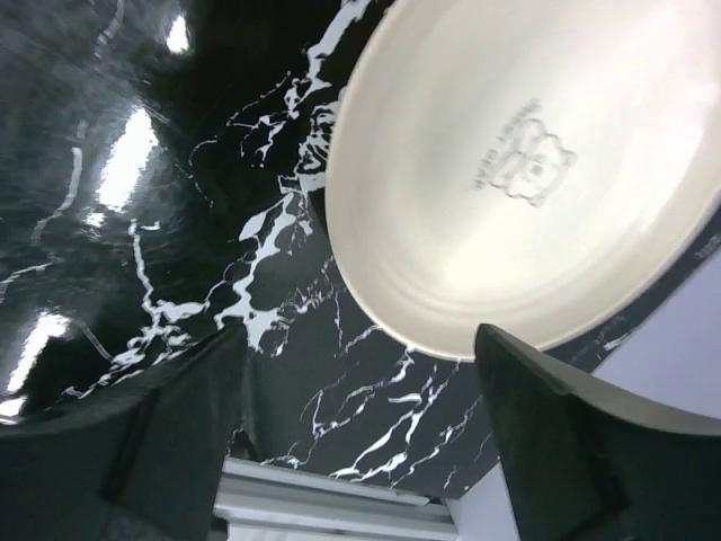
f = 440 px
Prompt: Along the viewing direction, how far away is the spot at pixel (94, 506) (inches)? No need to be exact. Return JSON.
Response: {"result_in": 3}

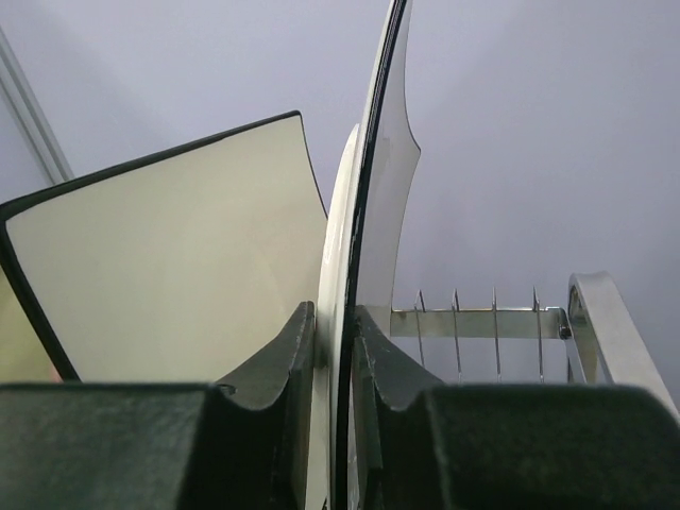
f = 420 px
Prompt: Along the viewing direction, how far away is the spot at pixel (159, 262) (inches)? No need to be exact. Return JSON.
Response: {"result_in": 7}

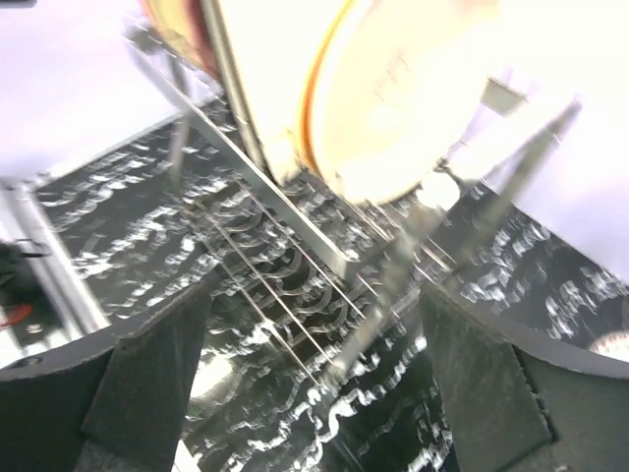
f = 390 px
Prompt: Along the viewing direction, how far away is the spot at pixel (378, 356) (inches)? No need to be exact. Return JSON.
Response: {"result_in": 23}

